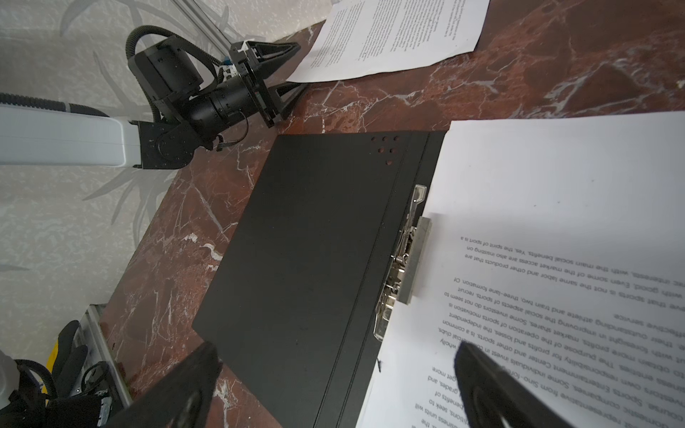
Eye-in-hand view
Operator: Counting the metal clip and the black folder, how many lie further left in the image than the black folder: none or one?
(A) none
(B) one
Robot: (A)
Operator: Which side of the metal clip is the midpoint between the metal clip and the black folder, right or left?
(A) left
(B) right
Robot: (A)
